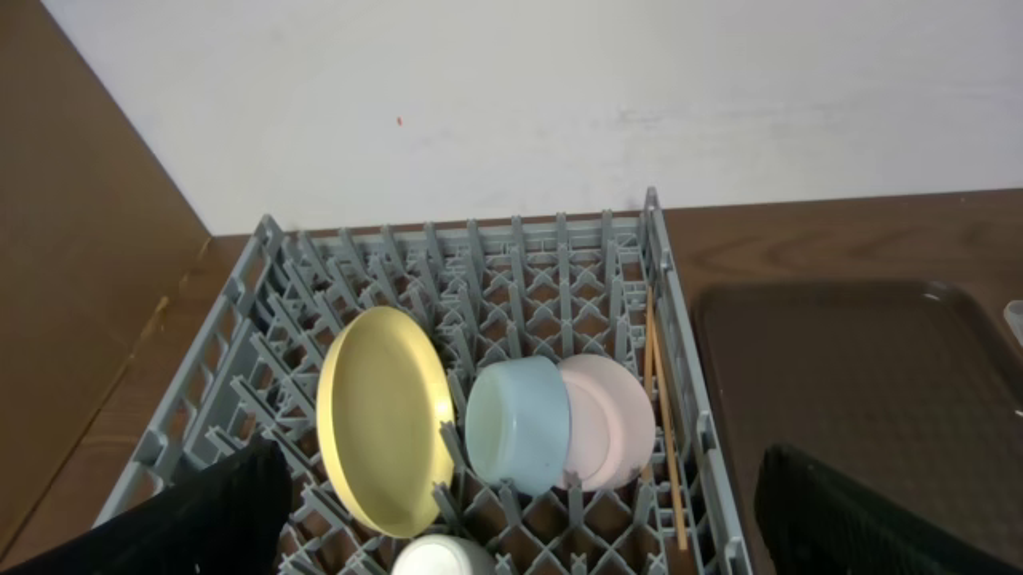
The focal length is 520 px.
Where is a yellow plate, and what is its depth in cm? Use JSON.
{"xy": [386, 408], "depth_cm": 44.4}
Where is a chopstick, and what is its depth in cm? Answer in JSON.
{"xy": [651, 333], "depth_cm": 56.2}
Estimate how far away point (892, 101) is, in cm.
60.3
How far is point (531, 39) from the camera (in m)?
0.574
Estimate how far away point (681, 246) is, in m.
0.679
